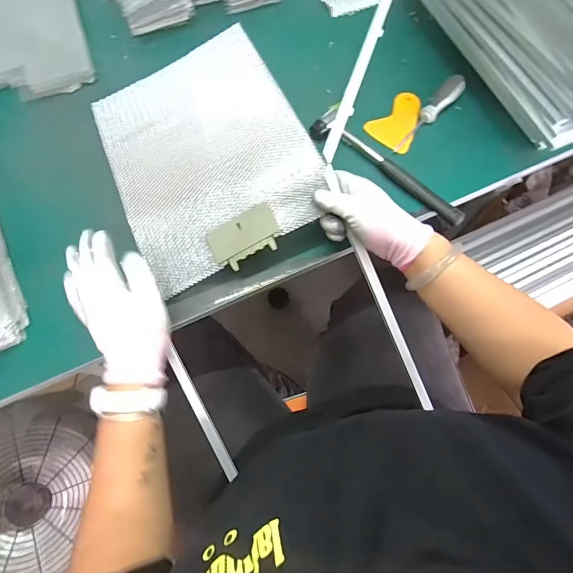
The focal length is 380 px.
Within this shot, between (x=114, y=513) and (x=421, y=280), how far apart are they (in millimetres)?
384

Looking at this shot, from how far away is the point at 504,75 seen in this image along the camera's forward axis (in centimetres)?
49.3

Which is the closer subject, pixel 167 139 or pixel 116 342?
pixel 116 342

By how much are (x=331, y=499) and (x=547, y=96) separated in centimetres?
51.0

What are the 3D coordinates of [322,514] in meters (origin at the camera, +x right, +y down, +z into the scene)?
(0.023, 0.150, 0.253)

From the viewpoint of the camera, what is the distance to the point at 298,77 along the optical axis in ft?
2.234

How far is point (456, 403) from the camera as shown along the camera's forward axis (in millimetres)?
576

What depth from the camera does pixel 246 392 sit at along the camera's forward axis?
22.73 inches

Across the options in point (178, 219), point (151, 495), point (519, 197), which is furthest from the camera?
point (519, 197)

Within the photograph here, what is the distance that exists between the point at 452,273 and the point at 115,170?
444 millimetres

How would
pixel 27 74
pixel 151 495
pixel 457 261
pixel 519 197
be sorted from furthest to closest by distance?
pixel 519 197 > pixel 27 74 > pixel 457 261 > pixel 151 495

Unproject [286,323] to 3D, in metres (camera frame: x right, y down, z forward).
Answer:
(-0.001, 0.101, 1.040)

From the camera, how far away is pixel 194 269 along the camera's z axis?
464 millimetres

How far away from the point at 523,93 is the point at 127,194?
20.54 inches

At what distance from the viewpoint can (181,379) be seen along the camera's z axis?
1.508 feet

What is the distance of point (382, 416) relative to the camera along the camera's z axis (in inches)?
14.00

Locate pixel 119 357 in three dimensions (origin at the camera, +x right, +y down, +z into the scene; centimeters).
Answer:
(-17.1, 7.3, 39.3)

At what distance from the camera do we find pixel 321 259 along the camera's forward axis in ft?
1.637

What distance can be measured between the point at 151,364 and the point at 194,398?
0.093 m

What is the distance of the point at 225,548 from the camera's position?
0.261m

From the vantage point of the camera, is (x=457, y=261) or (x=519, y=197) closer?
(x=457, y=261)

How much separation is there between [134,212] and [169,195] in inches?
1.97

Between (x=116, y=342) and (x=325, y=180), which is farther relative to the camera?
(x=325, y=180)
